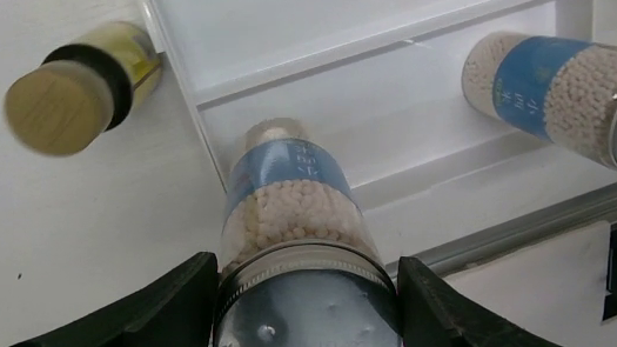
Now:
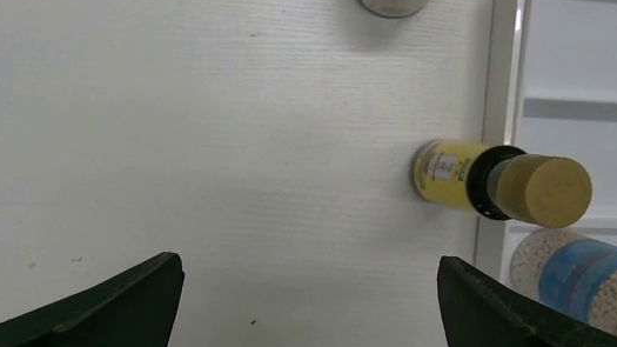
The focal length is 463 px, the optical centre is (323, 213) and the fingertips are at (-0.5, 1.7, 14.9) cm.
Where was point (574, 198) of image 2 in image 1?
[65, 127]
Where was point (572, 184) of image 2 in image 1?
[51, 113]
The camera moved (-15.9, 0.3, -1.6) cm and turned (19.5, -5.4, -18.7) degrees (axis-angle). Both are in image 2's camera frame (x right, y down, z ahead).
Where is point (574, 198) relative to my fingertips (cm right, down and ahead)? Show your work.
Same point in image 1: (65, 127)
Lens distortion: small
Without the rotation = (65, 127) rotated by (-19.5, 5.4, 18.7) degrees = (139, 218)
Shift in x = 139 − 574 = -435 px
Pixels from centre = 139 − 323 = -184 px
Depth = (focal length × move right − pixels from centre × move ahead) ÷ shift = (463 × (-15.9) − (-184) × (-1.6)) ÷ (-435) = (-7361.7 − 294.4) ÷ (-435) = -7656.1 ÷ (-435) = 17.6 cm
Right of the camera = (x − centre x) × depth ÷ focal length = (574 − 323) × 17.6 ÷ 463 = 9.5 cm
Down from the camera = (y − centre y) × depth ÷ focal length = (198 − 213) × 17.6 ÷ 463 = -0.6 cm
Offset = (right, down, depth) − fingertips = (9.5, -0.6, 17.6) − (-0.5, 1.7, 14.9) = (10.0, -2.3, 2.7) cm
Would the fingertips close on that exact spot? no
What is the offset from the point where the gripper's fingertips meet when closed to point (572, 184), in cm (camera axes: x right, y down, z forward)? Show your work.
Same point in image 1: (51, 113)
Lens distortion: small
Without the rotation = (51, 113) rotated by (-19.5, 5.4, 18.7) degrees = (133, 202)
Shift in x = 133 − 572 = -439 px
Pixels from centre = 133 − 323 = -190 px
Depth = (focal length × move right − pixels from centre × move ahead) ÷ shift = (463 × (-15.9) − (-190) × (-1.6)) ÷ (-439) = (-7361.7 − 304) ÷ (-439) = -7665.7 ÷ (-439) = 17.5 cm
Right of the camera = (x − centre x) × depth ÷ focal length = (572 − 323) × 17.5 ÷ 463 = 9.4 cm
Down from the camera = (y − centre y) × depth ÷ focal length = (184 − 213) × 17.5 ÷ 463 = -1.1 cm
Offset = (right, down, depth) − fingertips = (9.4, -1.1, 17.5) − (-0.5, 1.7, 14.9) = (9.9, -2.8, 2.6) cm
Would the fingertips close on that exact spot? no
